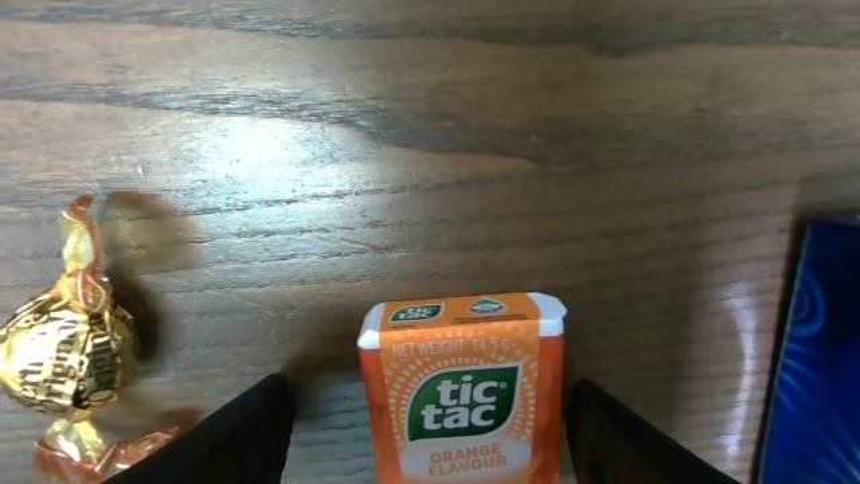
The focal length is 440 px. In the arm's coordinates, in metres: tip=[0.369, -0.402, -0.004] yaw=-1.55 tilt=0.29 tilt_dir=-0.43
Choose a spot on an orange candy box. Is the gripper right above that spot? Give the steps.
Orange candy box: at (461, 390)
Where the gripper would land: (421, 404)
Error right in the image: about 0.006 m
Error up in the image: about 0.011 m
Image right, in the arm's axes = (cos(yaw), sin(yaw)) = (cos(-1.55), sin(-1.55)) = (0.021, -1.000)
Image up, in the arm's axes = (-sin(yaw), cos(yaw)) = (1.000, 0.021)
Move = error right * image right + error up * image up = 0.006 * (0.021, -1.000) + 0.011 * (1.000, 0.021) = (0.011, -0.006) m
Target = tip + move = (0.369, -0.402) + (0.011, -0.006) = (0.380, -0.408) m
Length of the move = sqrt(0.011^2 + (-0.006)^2) = 0.013 m
Lined up (within 0.02 m)? 0.013 < 0.02, so yes
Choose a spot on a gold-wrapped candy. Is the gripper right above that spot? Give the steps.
Gold-wrapped candy: at (61, 351)
Where the gripper would land: (421, 404)
Error right in the image: about -0.071 m
Error up in the image: about 0.017 m
Image right, in the arm's axes = (cos(yaw), sin(yaw)) = (cos(-1.55), sin(-1.55)) = (0.021, -1.000)
Image up, in the arm's axes = (-sin(yaw), cos(yaw)) = (1.000, 0.021)
Move = error right * image right + error up * image up = -0.071 * (0.021, -1.000) + 0.017 * (1.000, 0.021) = (0.016, 0.071) m
Target = tip + move = (0.369, -0.402) + (0.016, 0.071) = (0.385, -0.331) m
Length of the move = sqrt(0.016^2 + 0.071^2) = 0.073 m
Lined up (within 0.02 m)? 0.073 >= 0.02, so no
